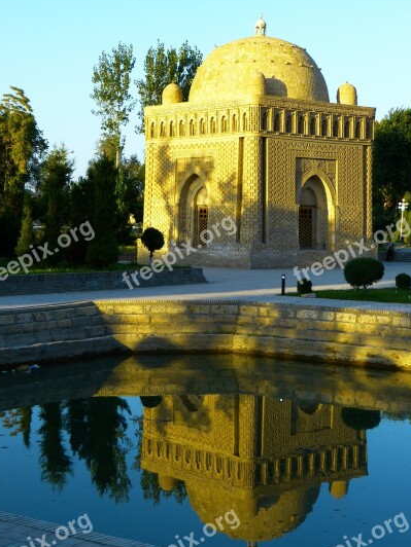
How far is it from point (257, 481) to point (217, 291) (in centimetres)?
1138

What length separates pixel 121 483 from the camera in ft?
30.9

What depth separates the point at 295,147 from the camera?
30902 millimetres

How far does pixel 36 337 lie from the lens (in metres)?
15.6

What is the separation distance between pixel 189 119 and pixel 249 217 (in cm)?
503

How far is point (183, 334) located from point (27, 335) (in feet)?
10.8

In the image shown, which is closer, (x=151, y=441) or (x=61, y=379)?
(x=151, y=441)

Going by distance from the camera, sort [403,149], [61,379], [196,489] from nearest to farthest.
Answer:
[196,489]
[61,379]
[403,149]

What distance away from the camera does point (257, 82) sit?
29.9 m

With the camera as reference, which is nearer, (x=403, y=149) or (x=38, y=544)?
(x=38, y=544)

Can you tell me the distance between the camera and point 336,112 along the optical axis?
3214 centimetres

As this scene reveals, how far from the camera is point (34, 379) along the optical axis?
14.6m

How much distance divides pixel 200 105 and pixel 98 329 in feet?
54.5

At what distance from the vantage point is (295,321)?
16814mm

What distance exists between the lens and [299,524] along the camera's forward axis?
8107 mm

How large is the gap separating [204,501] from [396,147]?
41988 mm

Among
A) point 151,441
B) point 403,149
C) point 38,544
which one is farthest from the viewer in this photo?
point 403,149

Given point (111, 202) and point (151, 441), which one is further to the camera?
point (111, 202)

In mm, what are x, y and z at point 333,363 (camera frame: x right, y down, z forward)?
(2440, 1722, 16177)

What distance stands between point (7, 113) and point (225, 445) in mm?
38685

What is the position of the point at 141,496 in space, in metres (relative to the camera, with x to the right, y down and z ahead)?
(-0.68, 2.36, 8.96)

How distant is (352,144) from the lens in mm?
32935

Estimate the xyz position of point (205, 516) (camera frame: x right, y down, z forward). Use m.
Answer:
(0.00, 2.41, 8.37)
